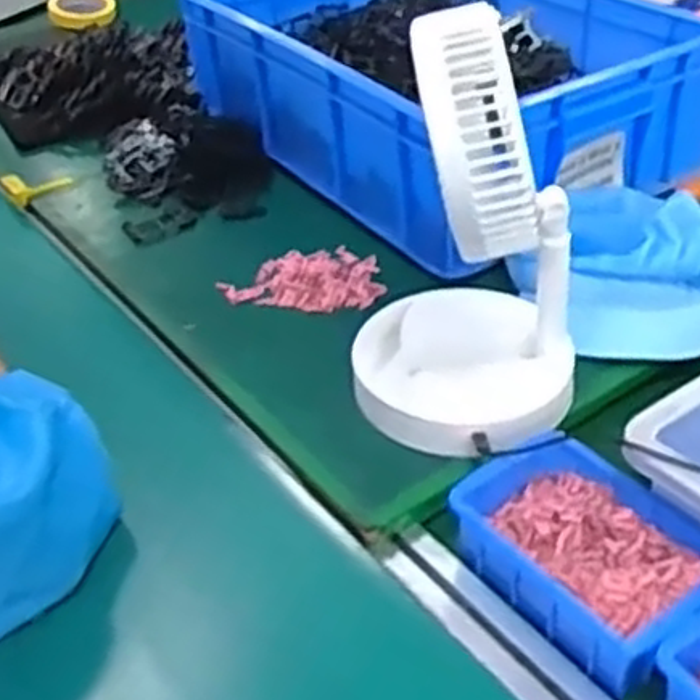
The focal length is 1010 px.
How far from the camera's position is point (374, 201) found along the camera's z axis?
925mm

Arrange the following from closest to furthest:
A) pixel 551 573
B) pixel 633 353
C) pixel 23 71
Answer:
pixel 551 573
pixel 633 353
pixel 23 71

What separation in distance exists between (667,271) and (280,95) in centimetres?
43.9

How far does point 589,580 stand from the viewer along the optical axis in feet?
2.008

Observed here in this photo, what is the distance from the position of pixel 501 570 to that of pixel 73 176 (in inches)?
27.56

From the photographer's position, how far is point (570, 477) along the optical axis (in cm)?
66.6

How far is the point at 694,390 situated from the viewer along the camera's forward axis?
2.147ft

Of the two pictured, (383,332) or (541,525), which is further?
(383,332)

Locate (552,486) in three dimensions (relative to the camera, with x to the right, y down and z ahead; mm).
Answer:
(128, 84, 668)

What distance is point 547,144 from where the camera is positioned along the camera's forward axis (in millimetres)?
836

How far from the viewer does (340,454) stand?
0.713m

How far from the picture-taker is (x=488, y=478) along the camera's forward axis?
0.647 metres

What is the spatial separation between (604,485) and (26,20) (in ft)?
4.139

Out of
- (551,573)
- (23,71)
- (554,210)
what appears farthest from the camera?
(23,71)

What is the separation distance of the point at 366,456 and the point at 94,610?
20.0cm

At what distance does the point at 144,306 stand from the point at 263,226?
17.5 centimetres

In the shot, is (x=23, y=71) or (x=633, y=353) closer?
(x=633, y=353)

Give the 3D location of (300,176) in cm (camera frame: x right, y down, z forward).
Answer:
(-5.2, -18.1, 103.5)

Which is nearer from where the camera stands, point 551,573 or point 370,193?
point 551,573

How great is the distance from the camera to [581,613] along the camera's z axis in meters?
0.596

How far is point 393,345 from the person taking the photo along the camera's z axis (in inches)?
31.72

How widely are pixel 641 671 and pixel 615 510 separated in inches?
3.83

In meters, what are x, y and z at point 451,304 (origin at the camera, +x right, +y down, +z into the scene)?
(0.082, -0.038, 0.827)
